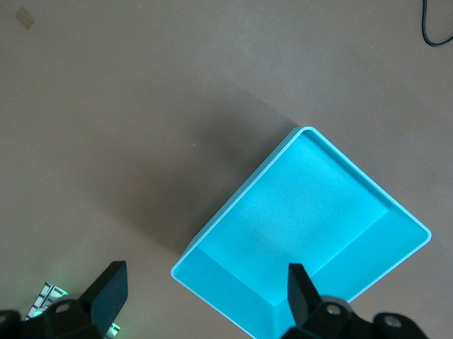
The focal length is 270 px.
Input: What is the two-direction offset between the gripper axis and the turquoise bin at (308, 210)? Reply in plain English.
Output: Aligning the claw with the turquoise bin at (308, 210) in the tool frame takes 6.2 inches to the right and 1.9 inches down.
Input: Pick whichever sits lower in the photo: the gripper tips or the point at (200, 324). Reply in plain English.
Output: The point at (200, 324) is lower in the photo.
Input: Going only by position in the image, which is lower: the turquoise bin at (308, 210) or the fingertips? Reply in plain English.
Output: The fingertips are lower in the image.
